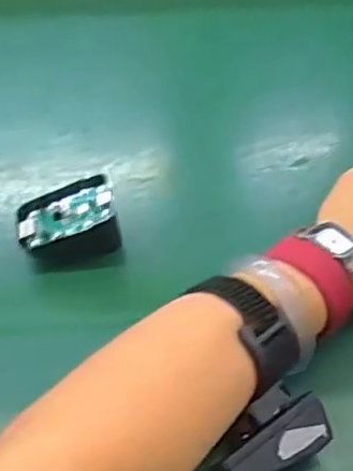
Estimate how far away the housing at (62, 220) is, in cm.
43.1
